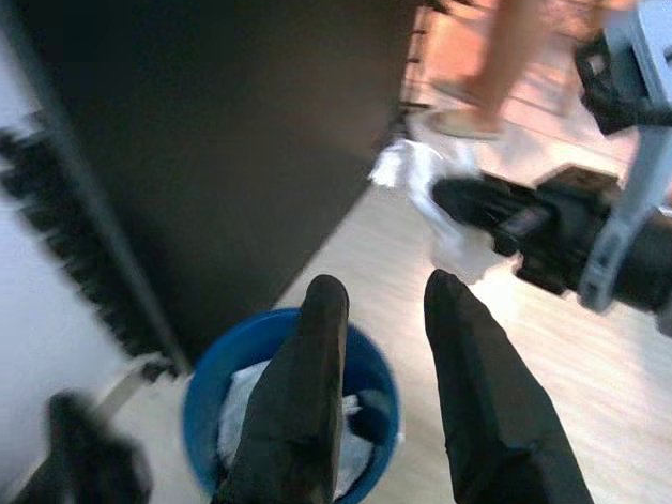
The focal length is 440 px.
Of the spot at pixel (605, 373) and the spot at pixel (12, 26), which lies nearer to the camera? Answer in a sentence.
The spot at pixel (605, 373) and the spot at pixel (12, 26) differ in depth, and the closer of them is the spot at pixel (12, 26).
Would you say the spot at pixel (150, 474) or the spot at pixel (584, 277) is farther from the camera? Answer in a sentence.
Of the spot at pixel (150, 474) and the spot at pixel (584, 277), the camera is farther from the spot at pixel (150, 474).
Which object has the greater depth, the spot at pixel (159, 396) or the spot at pixel (322, 260)? Answer in a sentence.
Between the spot at pixel (159, 396) and the spot at pixel (322, 260), the object deeper in the scene is the spot at pixel (322, 260).
How far from the camera would you say the spot at pixel (142, 257) is? Answer in a sentence.
From the lens, the spot at pixel (142, 257) is about 20.2 inches away.
